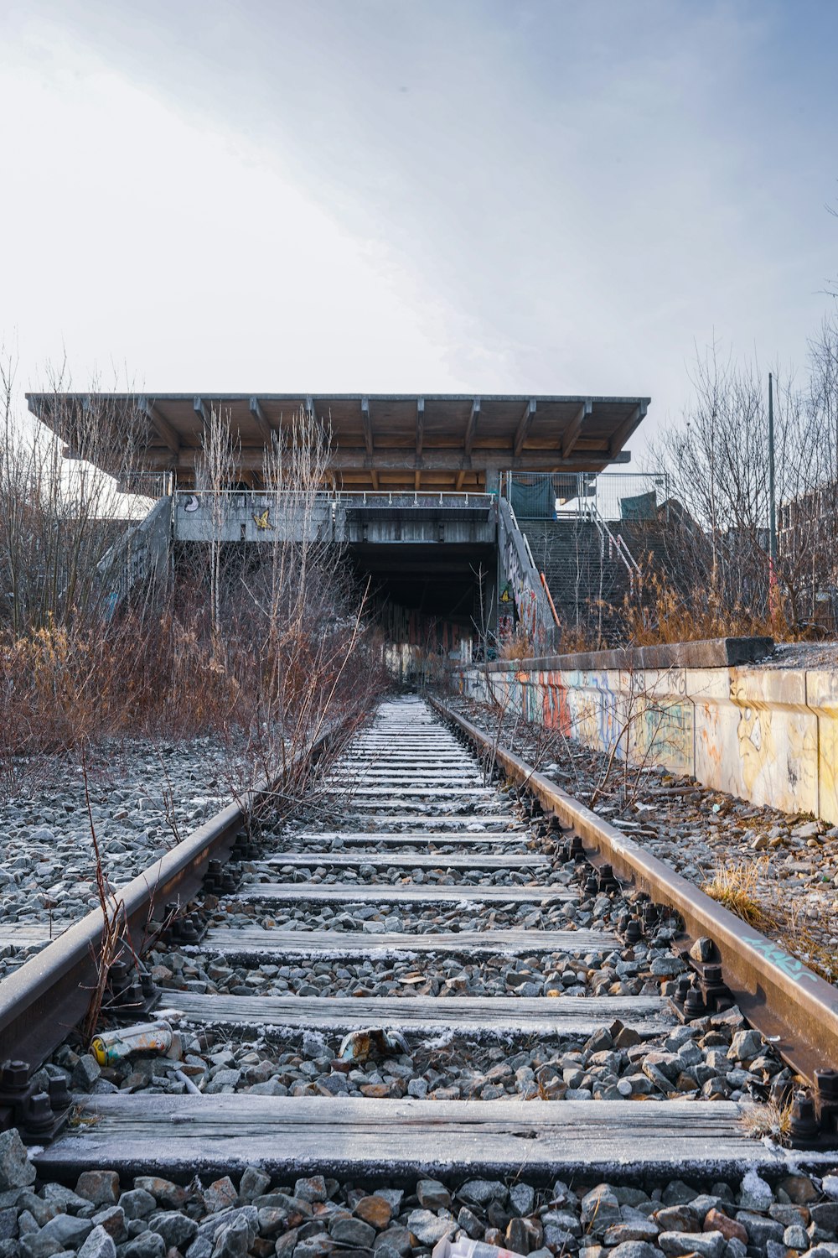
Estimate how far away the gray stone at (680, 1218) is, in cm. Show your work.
Edges: (654, 1219), (698, 1219)
True size ≈ 7.8 cm
Size in pixels = 698 - 654 = 44 px
Focal length ≈ 860 px
Distance from the camera = focal length * true size / size in pixels = 860 * 7.8 / 44 = 152.5 cm
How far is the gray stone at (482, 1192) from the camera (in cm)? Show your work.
Edges: (456, 1191), (507, 1195)
True size ≈ 9.4 cm
Size in pixels = sqrt((507 - 456)^2 + (1195 - 1191)^2) = 51 px
Distance from the camera = focal length * true size / size in pixels = 860 * 9.4 / 51 = 158.5 cm
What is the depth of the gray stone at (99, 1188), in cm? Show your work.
Edges: (74, 1191), (120, 1191)
True size ≈ 8.5 cm
Size in pixels = 120 - 74 = 46 px
Distance from the camera = focal length * true size / size in pixels = 860 * 8.5 / 46 = 158.9 cm
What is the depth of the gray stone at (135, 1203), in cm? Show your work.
Edges: (118, 1203), (156, 1203)
True size ≈ 6.8 cm
Size in pixels = 156 - 118 = 38 px
Distance from the camera = focal length * true size / size in pixels = 860 * 6.8 / 38 = 153.9 cm
